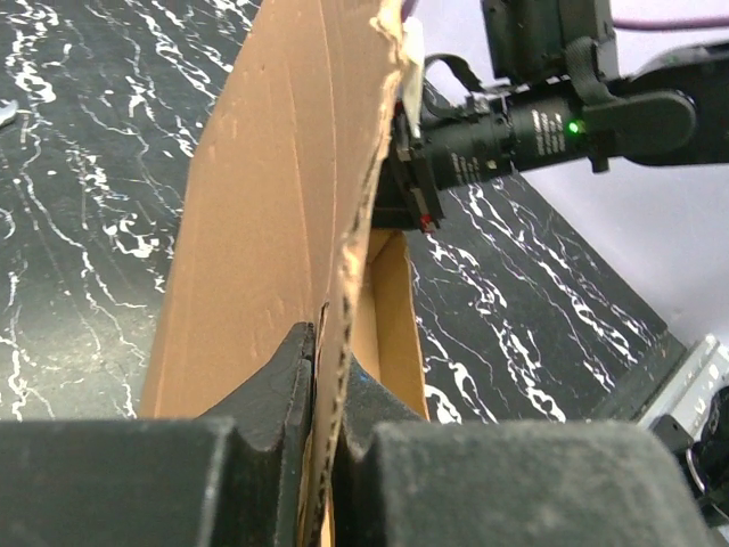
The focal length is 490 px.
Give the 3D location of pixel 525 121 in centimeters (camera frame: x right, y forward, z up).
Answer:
(10.2, 32.4, 9.7)

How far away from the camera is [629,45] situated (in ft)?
1.993

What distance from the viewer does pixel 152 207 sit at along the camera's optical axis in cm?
40.6

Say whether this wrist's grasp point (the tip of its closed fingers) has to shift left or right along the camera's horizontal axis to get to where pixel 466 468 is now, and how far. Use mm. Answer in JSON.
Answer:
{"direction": "right", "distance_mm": 21}

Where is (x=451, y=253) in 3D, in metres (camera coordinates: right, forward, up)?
(0.093, 0.542, 0.021)

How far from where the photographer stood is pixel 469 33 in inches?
29.10

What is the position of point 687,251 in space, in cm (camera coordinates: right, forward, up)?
(39.5, 63.3, 2.7)

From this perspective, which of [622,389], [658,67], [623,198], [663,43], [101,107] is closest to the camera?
[658,67]

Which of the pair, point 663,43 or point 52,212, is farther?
point 663,43

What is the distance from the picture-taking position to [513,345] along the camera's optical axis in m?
0.497

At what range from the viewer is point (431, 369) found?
434 mm

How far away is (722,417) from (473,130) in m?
0.286

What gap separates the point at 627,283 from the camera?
2.170 ft

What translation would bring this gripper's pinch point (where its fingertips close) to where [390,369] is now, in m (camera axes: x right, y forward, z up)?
(0.034, 0.237, -0.056)

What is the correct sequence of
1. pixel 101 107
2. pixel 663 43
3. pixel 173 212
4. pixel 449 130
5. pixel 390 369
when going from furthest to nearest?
pixel 663 43
pixel 101 107
pixel 173 212
pixel 390 369
pixel 449 130

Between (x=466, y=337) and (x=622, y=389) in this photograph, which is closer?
(x=466, y=337)

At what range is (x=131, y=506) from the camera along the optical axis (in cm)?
2.9

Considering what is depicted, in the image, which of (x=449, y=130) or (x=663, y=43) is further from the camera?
(x=663, y=43)

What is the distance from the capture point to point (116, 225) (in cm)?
38.1

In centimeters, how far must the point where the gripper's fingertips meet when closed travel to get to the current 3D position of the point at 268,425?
7.4

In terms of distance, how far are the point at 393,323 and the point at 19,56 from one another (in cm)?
43.3

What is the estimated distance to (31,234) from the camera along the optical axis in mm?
344

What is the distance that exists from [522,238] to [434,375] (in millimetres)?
263

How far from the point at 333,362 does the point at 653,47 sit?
66.8 cm

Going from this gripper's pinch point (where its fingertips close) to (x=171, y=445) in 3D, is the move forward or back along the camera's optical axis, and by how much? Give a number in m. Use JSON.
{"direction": "back", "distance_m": 0.117}

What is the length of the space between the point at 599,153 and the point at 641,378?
0.347m

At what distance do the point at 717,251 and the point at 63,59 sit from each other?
2.476ft
